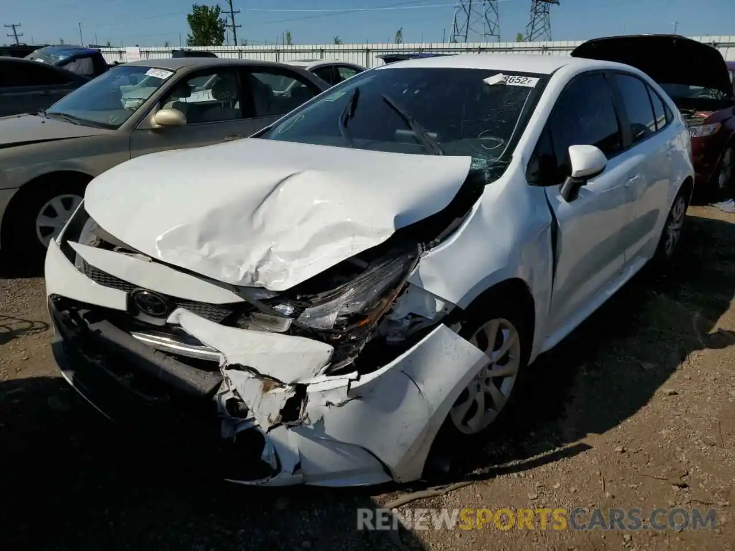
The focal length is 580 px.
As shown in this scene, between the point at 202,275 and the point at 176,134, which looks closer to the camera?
the point at 202,275

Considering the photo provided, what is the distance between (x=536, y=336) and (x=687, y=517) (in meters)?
0.94

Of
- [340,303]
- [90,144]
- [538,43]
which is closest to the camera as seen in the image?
[340,303]

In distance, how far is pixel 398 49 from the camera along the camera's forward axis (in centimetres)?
2578

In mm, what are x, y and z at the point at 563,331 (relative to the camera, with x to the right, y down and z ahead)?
(1026, 293, 3043)

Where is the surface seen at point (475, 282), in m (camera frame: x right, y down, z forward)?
(0.41, 0.03, 2.20)

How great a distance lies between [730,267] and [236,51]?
2693 cm

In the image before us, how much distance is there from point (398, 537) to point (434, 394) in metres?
0.58

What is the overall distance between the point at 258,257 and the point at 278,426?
62 cm

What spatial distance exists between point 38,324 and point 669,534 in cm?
360

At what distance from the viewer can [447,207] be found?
2406 millimetres

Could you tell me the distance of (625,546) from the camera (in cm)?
221

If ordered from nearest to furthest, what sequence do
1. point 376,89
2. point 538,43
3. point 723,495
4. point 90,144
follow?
point 723,495, point 376,89, point 90,144, point 538,43

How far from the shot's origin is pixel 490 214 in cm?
238

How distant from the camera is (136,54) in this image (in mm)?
28844

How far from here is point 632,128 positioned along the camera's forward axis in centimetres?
371

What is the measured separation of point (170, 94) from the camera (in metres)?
5.11

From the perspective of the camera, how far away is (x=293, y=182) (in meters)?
2.47

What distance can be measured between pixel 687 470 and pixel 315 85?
4.95 m

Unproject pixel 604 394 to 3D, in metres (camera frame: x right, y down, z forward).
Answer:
(1.28, 0.64, 3.14)

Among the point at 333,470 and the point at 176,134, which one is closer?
the point at 333,470

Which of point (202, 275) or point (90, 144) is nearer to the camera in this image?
point (202, 275)

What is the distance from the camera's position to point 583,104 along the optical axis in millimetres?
3254
